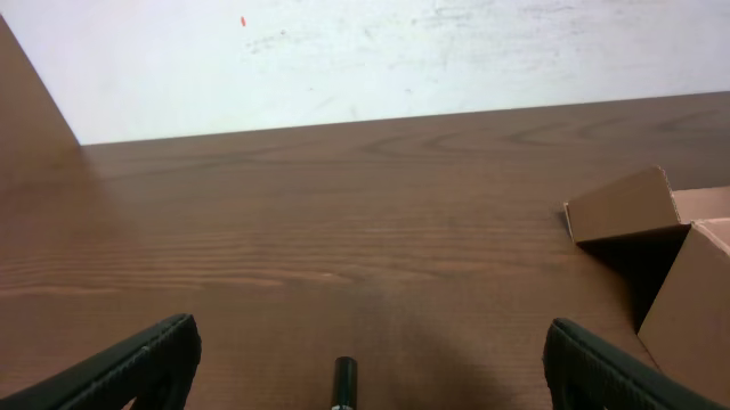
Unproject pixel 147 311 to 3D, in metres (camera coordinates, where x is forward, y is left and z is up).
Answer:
(0.319, 0.192, -0.092)

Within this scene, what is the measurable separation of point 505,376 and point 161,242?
35.9 centimetres

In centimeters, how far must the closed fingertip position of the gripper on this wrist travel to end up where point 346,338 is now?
19.4

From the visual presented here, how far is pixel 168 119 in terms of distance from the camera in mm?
610

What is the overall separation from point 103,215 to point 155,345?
472mm

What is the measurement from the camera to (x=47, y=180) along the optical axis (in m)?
0.554

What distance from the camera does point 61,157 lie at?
618 mm

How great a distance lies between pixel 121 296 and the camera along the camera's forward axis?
0.337 m

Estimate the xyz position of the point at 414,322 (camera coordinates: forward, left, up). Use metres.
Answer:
(0.282, -0.035, -0.089)

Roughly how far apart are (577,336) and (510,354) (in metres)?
0.193

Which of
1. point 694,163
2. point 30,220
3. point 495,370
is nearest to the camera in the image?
point 495,370

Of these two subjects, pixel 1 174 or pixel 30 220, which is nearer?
pixel 30 220

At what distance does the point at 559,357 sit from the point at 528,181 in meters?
0.364

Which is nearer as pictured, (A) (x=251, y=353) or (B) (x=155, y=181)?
(A) (x=251, y=353)

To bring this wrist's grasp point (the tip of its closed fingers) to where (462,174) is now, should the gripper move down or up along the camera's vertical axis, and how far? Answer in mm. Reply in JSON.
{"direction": "up", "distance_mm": 71}

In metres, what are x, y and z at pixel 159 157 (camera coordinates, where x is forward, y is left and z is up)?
(0.576, 0.327, 0.075)

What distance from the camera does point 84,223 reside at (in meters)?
0.445

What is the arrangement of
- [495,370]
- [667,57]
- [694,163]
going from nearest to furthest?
[495,370] < [694,163] < [667,57]

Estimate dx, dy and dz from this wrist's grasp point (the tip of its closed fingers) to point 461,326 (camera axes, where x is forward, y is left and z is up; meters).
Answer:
(0.180, -0.070, -0.056)

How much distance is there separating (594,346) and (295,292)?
270 millimetres

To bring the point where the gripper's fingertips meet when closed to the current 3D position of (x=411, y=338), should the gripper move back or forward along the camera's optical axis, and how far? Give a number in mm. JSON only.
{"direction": "forward", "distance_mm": 176}

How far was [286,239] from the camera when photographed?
1.245 feet

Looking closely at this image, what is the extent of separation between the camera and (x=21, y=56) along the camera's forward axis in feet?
1.825

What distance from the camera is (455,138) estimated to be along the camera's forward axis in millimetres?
523

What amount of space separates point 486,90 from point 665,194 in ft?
1.248

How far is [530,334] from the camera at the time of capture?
264mm
